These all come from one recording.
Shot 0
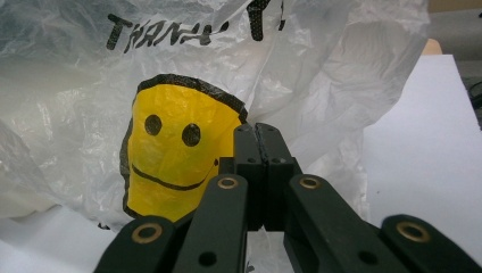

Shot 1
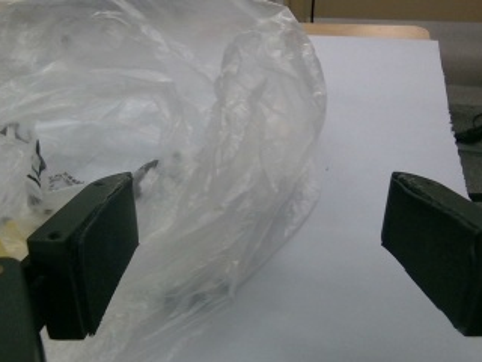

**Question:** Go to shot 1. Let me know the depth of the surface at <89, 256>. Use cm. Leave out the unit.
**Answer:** 7

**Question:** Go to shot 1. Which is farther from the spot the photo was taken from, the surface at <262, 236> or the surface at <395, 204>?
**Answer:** surface at <262, 236>

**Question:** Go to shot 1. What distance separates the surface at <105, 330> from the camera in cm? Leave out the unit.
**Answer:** 15

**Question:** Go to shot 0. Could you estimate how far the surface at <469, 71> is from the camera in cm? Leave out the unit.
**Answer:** 131

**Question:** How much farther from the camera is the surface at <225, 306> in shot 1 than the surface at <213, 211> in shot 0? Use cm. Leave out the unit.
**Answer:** 9

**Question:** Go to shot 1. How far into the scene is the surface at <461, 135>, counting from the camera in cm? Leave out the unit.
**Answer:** 122

